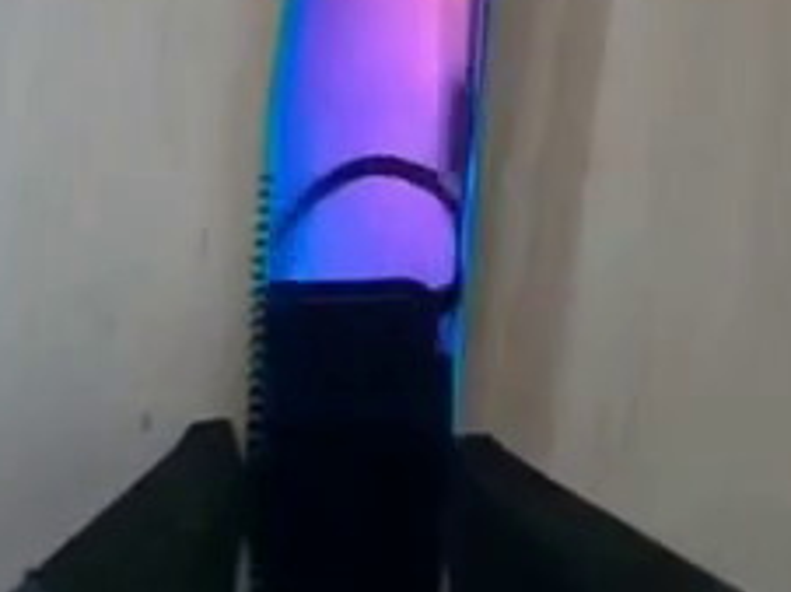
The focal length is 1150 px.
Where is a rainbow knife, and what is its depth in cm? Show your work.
Pixel: (376, 68)
Endpoints: (259, 272), (465, 288)
Size in pixels = √((465 - 259)² + (288 - 272)²) = 207 px
Real size ≈ 1.8 cm
Distance = focal length · real size / size in pixels = 1150 · 1.8 / 207 = 10.0 cm
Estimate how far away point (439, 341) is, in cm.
10.2
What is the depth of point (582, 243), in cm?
11.3
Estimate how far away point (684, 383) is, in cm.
11.2
